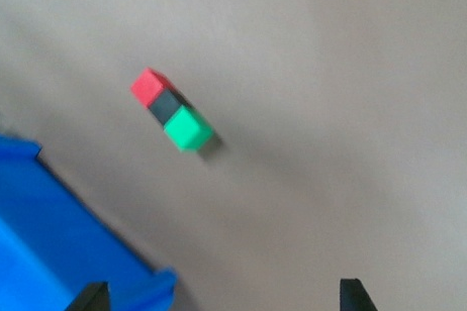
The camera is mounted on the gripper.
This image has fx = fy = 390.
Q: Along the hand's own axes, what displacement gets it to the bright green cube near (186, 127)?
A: You'd move 2.3 inches to the left, 1.8 inches up and 10.9 inches forward.
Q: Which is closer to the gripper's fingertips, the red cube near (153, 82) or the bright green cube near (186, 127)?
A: It would be the bright green cube.
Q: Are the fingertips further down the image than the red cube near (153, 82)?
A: Yes.
